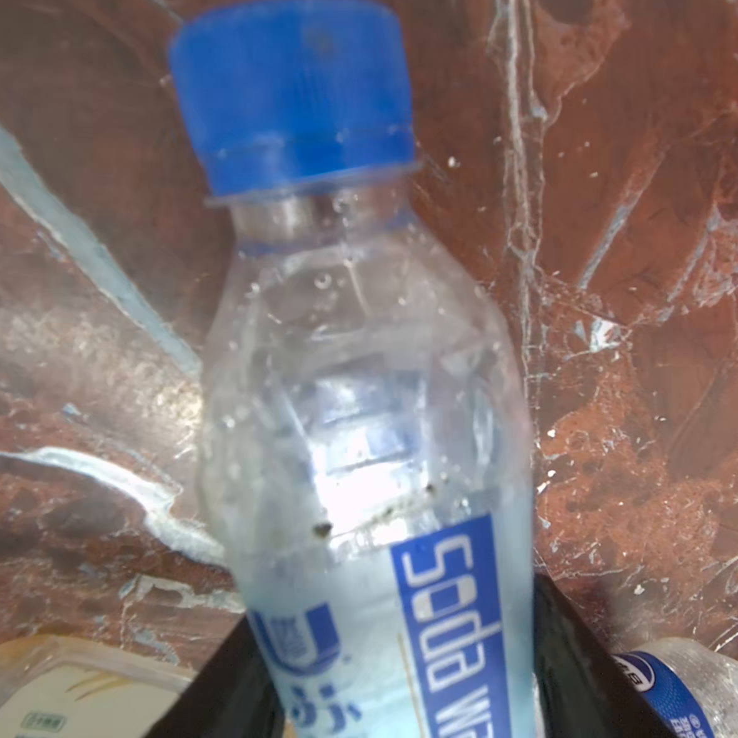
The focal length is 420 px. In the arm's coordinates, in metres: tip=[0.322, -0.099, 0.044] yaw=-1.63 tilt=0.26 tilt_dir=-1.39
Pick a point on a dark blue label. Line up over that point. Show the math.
Dark blue label: at (452, 648)
Where the gripper would land: (407, 605)
Offset right in the picture ≈ 0.002 m
Offset up in the picture ≈ 0.017 m (as if seen from straight overhead; perspective puts the point's pixel below the landing spot)
Picture right, in the arm's axes = (cos(yaw), sin(yaw)) = (cos(-1.63), sin(-1.63)) = (-0.059, -0.998)
Picture up, in the arm's axes = (-sin(yaw), cos(yaw)) = (0.998, -0.059)
Move = offset right × picture right + offset up × picture up = 0.002 × (-0.059, -0.998) + 0.017 × (0.998, -0.059) = (0.017, -0.003) m
New position = tip + move = (0.322, -0.099) + (0.017, -0.003) = (0.339, -0.102) m
Distance to move = √(0.017² + (-0.003)²) = 0.017 m
Already lined up (within 0.02 m)? 0.017 < 0.02, so yes
